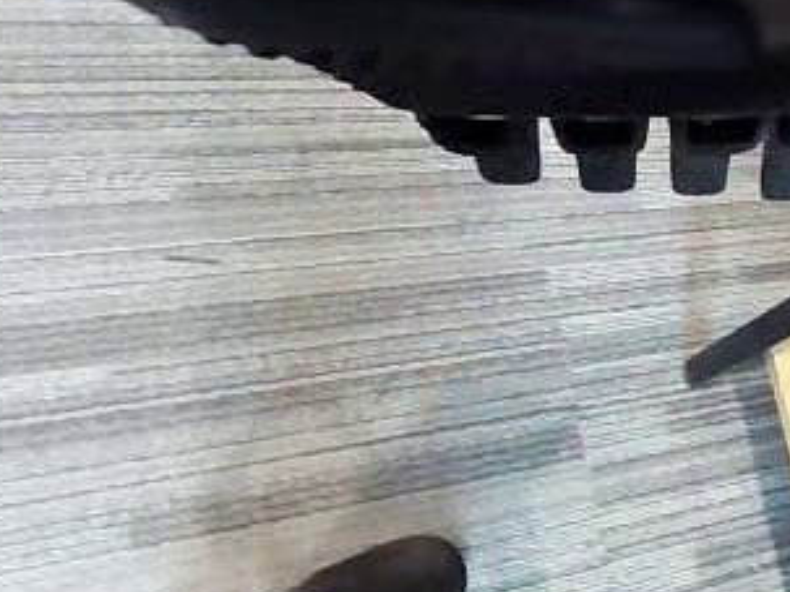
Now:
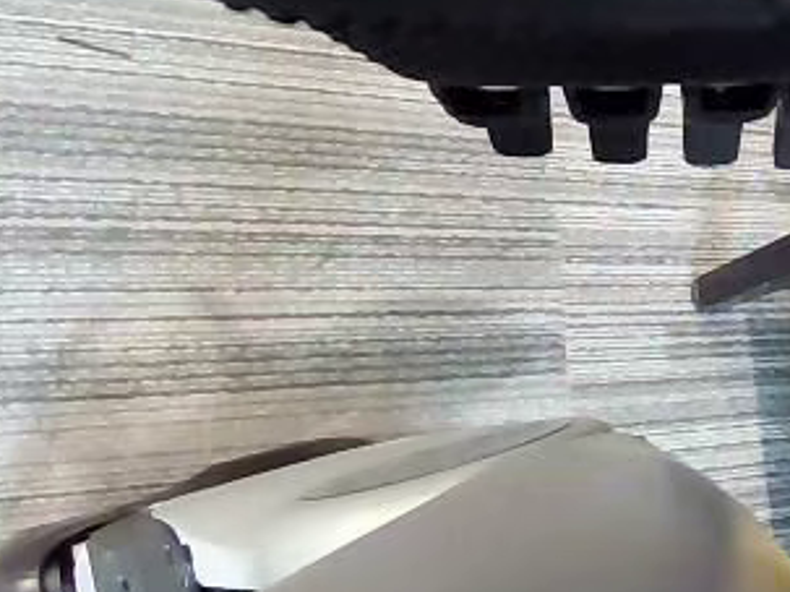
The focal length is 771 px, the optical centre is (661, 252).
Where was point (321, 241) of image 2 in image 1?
[378, 380]
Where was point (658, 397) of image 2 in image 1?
[666, 467]
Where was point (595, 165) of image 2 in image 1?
[589, 280]
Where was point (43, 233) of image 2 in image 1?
[171, 409]
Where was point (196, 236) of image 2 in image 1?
[283, 392]
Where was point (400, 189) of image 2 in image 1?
[434, 328]
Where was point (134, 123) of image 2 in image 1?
[228, 313]
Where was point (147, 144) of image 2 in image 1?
[239, 327]
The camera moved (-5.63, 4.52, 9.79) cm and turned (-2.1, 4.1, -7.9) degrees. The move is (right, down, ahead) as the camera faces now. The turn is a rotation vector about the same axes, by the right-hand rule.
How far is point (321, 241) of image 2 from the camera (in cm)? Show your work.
In image 1: (378, 380)
Lens distortion: small
Without the rotation = (378, 380) rotated by (2.1, -4.1, 7.9) degrees = (302, 310)
Parallax in y = 310 − 241 = 69 px
Pixels from centre = 310 − 252 = 58 px
Depth = (focal length × move down − pixels from centre × move ahead) ÷ parallax = (771 × 4.52 − 58 × 9.79) ÷ 69 = (3484.92 − 567.82) ÷ 69 = 2917.1 ÷ 69 = 42.3 cm
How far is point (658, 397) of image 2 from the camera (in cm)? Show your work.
In image 1: (666, 467)
Lens distortion: small
Without the rotation = (666, 467) rotated by (2.1, -4.1, 7.9) degrees = (584, 432)
Parallax in x = 584 − 658 = -74 px
Pixels from centre = 584 − 661 = -77 px
Depth = (focal length × move right − pixels from centre × move ahead) ÷ parallax = (771 × (-5.63) − (-77) × 9.79) ÷ (-74) = (-4340.73 − (-753.83)) ÷ (-74) = -3586.9 ÷ (-74) = 48.5 cm
